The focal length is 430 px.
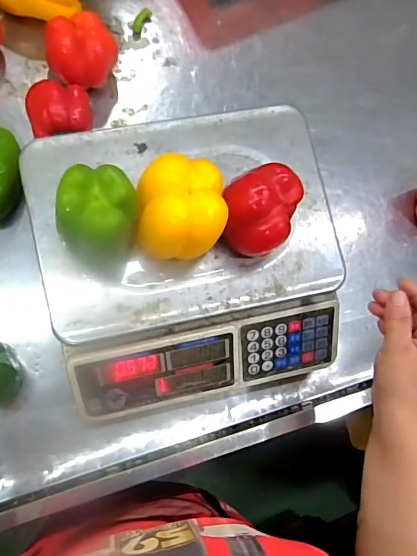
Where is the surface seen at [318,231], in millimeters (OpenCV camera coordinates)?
(120, -48, 512)

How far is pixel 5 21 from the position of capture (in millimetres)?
601

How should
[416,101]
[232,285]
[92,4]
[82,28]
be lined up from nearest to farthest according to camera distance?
[232,285], [82,28], [92,4], [416,101]

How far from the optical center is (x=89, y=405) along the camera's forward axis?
0.463 meters

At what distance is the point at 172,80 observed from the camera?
2.036 ft

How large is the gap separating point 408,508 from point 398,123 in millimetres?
516

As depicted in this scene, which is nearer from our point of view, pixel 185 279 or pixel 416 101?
pixel 185 279

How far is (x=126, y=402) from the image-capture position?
477 mm

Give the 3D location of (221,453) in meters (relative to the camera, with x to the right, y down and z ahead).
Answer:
(0.015, 0.210, 0.496)

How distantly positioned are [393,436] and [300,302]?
0.171 meters

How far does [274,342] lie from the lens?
518 mm

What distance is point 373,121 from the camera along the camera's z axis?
26.19 inches

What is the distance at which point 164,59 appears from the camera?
24.58 inches

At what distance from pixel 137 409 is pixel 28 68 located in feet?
1.527

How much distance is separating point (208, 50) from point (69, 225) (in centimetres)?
39.9

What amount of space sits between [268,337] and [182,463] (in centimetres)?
18.1

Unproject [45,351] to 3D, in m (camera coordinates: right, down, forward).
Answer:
(-0.202, 0.092, 0.508)

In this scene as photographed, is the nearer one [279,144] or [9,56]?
[279,144]

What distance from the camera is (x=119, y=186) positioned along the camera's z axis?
0.377 meters

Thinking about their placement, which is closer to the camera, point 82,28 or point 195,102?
point 82,28

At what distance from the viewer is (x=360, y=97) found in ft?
2.185

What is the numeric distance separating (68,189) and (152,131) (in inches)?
6.45

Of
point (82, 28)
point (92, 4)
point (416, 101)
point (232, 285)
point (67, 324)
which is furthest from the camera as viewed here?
point (416, 101)
